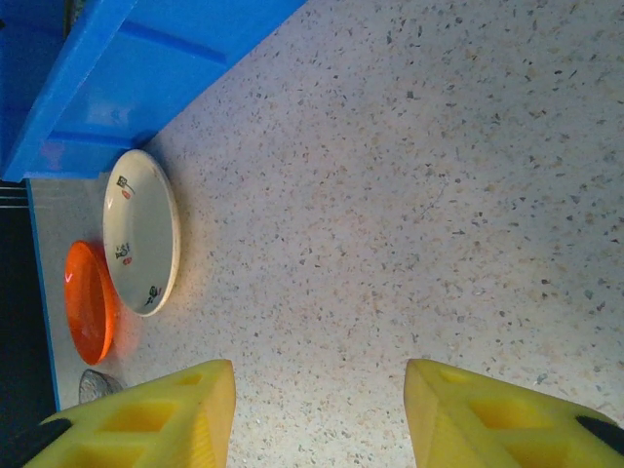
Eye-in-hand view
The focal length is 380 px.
(1) Answer farther or closer: relative to the camera, which way must the plastic bin at (85, 97) move to reach the cream plate at (141, 219)? Return JSON.
Solution: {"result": "farther"}
(2) Would you say the cream plate at (141, 219) sits to the left of the gripper? Return JSON.
Solution: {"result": true}
(3) To drag the cream plate at (141, 219) across to the plastic bin at (85, 97), does it go up or down in the image? Return JSON.
Solution: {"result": "up"}
(4) The plastic bin at (85, 97) left of gripper? Return JSON.
Solution: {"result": true}
